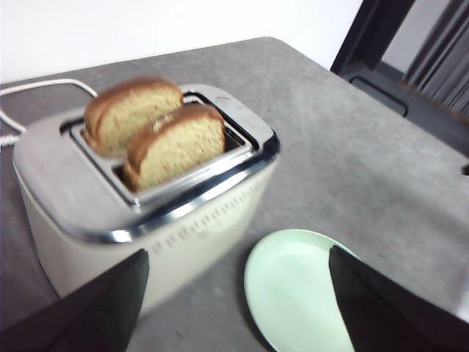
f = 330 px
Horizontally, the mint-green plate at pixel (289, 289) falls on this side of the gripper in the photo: right
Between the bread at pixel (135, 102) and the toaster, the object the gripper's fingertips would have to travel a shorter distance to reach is the toaster.
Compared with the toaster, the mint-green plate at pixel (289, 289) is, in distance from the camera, farther.
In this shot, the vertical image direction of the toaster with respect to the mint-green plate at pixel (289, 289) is up.
